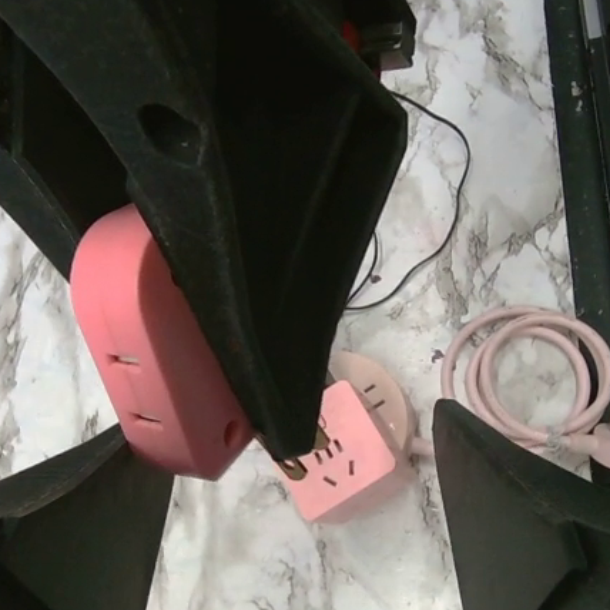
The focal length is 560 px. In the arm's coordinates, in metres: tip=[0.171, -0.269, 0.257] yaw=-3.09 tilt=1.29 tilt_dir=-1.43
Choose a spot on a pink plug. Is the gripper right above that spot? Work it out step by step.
Pink plug: at (352, 471)
Where the gripper would land: (305, 412)
Gap right in the image ≈ -0.031 m (as if seen from straight overhead; perspective puts the point's pixel right of the landing spot)
Gap up in the image ≈ 0.012 m (as if seen from straight overhead; perspective puts the point's pixel below the landing spot)
Image right, in the arm's axes = (cos(yaw), sin(yaw)) = (cos(-3.09), sin(-3.09)) = (-0.999, -0.052)
Image up, in the arm's axes = (-sin(yaw), cos(yaw)) = (0.052, -0.999)
Move = gap right × image right + gap up × image up = -0.031 × (-0.999, -0.052) + 0.012 × (0.052, -0.999) = (0.032, -0.010) m
Target = tip + move = (0.171, -0.269) + (0.032, -0.010) = (0.203, -0.279) m
Length of the move = √(0.032² + (-0.010)²) = 0.034 m
Lined up (within 0.02 m)? 0.034 ≥ 0.02, so no
